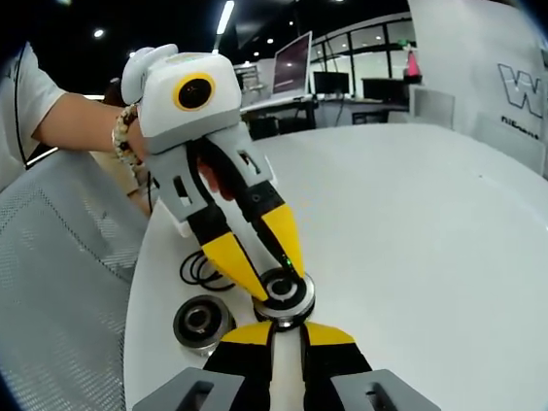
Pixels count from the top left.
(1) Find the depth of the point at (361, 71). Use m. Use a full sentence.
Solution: The distance between the lens and the point at (361, 71) is 2.891 meters.
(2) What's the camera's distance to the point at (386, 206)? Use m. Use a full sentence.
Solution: The depth of the point at (386, 206) is 0.220 meters.
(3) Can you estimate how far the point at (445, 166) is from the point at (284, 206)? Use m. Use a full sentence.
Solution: Going straight from the point at (284, 206) to the point at (445, 166) covers 0.389 meters.
